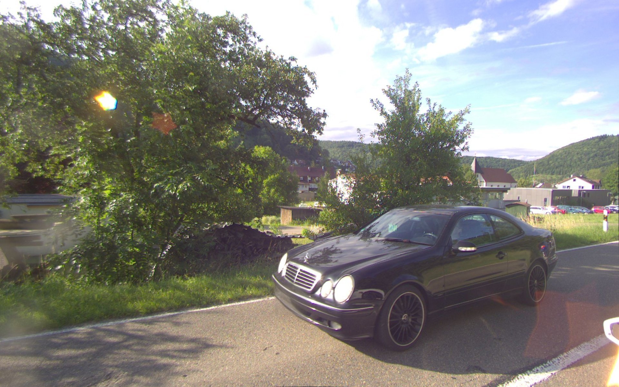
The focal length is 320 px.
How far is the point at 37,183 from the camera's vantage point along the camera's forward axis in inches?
943

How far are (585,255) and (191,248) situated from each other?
32.6 feet

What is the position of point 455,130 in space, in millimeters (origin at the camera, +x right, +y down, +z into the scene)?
(4011, -1744, 8852)

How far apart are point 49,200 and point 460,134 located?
1603cm

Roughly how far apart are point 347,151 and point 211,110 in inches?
206

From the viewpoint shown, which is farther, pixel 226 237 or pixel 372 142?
pixel 372 142

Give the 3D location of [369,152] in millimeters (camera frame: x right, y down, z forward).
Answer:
(1642, -1187, 8971)

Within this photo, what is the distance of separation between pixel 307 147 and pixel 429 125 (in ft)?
14.0

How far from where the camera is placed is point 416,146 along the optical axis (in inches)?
396

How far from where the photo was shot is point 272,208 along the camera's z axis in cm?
3732

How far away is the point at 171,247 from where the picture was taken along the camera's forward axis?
250 inches

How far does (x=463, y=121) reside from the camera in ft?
28.4

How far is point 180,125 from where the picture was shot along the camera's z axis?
547 centimetres

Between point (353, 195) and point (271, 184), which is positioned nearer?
point (353, 195)

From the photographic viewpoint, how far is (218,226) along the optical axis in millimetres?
7778

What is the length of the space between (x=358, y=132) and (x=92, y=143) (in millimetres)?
6698

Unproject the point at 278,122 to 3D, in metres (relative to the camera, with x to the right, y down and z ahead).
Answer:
(-0.97, -2.01, 9.09)

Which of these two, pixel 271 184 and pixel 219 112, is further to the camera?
pixel 271 184

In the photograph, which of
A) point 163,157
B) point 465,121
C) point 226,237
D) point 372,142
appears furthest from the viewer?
point 372,142

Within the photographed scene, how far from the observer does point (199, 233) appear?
7.06 m

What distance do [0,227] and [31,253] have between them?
30.4 ft

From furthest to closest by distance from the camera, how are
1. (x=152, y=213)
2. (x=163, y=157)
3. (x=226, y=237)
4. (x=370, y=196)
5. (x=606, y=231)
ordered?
1. (x=606, y=231)
2. (x=370, y=196)
3. (x=226, y=237)
4. (x=152, y=213)
5. (x=163, y=157)

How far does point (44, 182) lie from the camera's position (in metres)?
24.2
